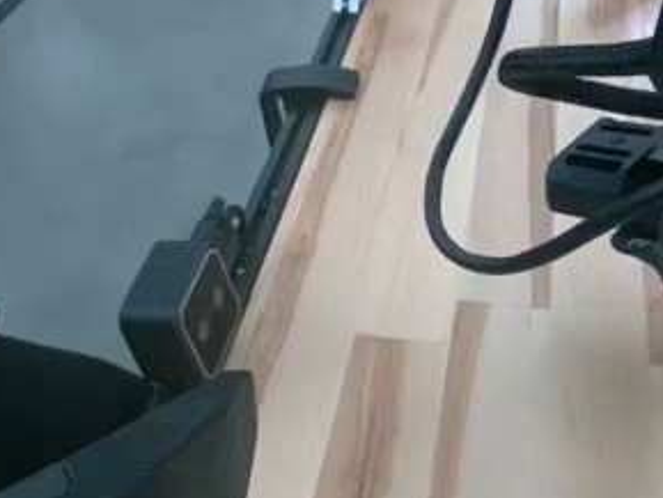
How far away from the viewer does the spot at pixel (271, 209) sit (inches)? 15.8 inches
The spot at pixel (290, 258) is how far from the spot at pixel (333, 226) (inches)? 1.2 inches
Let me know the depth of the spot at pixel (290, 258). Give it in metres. 0.373 metres
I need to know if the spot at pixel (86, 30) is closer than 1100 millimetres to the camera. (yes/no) no
